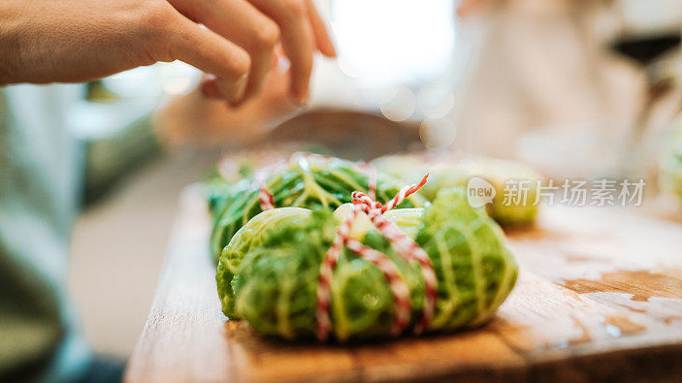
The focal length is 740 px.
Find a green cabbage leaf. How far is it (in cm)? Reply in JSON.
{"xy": [359, 284], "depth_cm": 25.1}
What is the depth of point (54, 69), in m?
0.325
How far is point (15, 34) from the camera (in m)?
0.316
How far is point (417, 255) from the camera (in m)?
0.262
